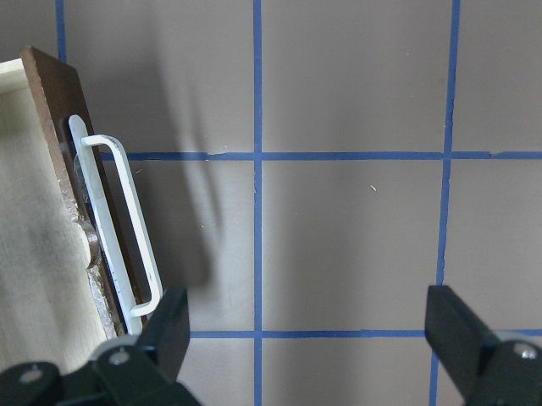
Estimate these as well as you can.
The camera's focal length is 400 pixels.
Tell me the distance from the viewpoint to the long white bar handle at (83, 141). Tell me briefly.
Answer:
About 13.5in from the camera.
The long white bar handle right of the gripper? (yes/no)
Answer:
no
